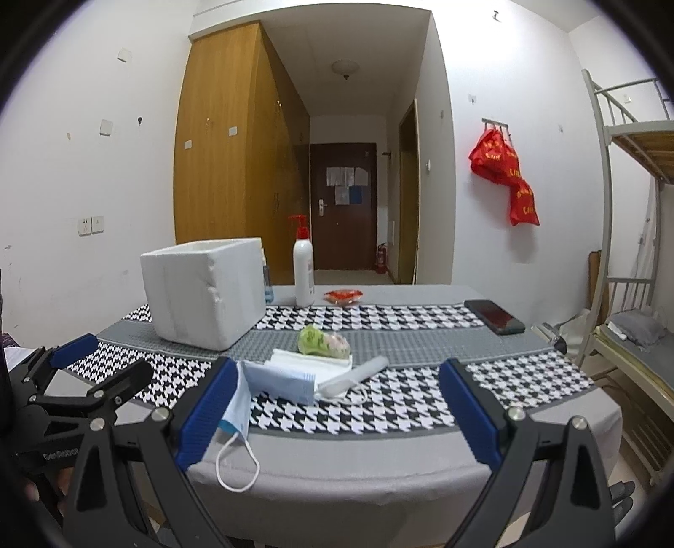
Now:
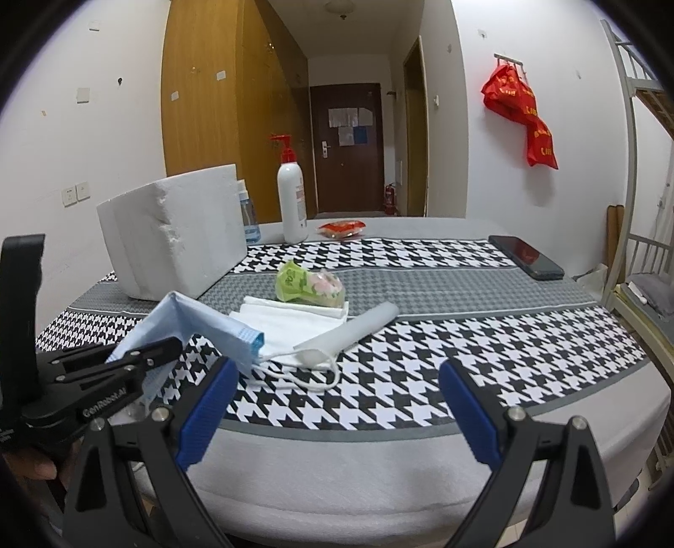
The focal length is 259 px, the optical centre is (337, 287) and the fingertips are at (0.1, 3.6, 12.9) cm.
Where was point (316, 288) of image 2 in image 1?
[330, 345]
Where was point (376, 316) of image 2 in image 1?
[373, 365]
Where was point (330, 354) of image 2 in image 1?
[342, 389]
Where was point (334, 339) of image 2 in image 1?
[344, 380]
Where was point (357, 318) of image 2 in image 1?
[359, 367]
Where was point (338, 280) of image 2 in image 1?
[345, 340]
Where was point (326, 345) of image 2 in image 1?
[339, 384]
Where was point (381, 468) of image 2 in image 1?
[379, 455]
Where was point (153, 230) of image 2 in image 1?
[202, 290]
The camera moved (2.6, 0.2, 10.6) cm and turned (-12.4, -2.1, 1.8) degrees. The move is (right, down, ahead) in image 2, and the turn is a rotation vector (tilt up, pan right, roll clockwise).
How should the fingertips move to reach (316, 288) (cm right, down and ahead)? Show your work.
Match in image 1: (330, 345)
Lens distortion: small
Without the rotation = (330, 345) rotated by (12.4, 2.1, -1.8) degrees = (340, 288)
Disparity in x = 340 - 316 = 24 px
Pixels from centre = 340 - 337 = 3 px
Depth = (focal length * move right - pixels from centre * move ahead) / disparity = (259 * 2.6 - 3 * 10.6) / 24 = (673.4 - 31.8) / 24 = 641.6 / 24 = 26.7 cm
Right of the camera = (x - centre x) * depth / focal length = (316 - 337) * 26.7 / 259 = -2.2 cm
Down from the camera = (y - centre y) * depth / focal length = (288 - 287) * 26.7 / 259 = 0.1 cm
Offset = (right, down, depth) - fingertips = (-2.2, 0.1, 26.7) - (0.1, 3.6, 12.9) = (-2.3, -3.5, 13.8) cm
Between the fingers? no
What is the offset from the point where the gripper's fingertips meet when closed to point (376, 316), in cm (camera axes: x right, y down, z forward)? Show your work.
Match in image 1: (373, 365)
Lens distortion: too large to triangulate
Depth ~ 23.9 cm
Right of the camera = (x - centre x) * depth / focal length = (376 - 337) * 23.9 / 259 = 3.6 cm
Down from the camera = (y - centre y) * depth / focal length = (316 - 287) * 23.9 / 259 = 2.7 cm
Offset = (right, down, depth) - fingertips = (3.6, 2.7, 23.9) - (0.1, 3.6, 12.9) = (3.5, -0.9, 11.0) cm
Between the fingers? no
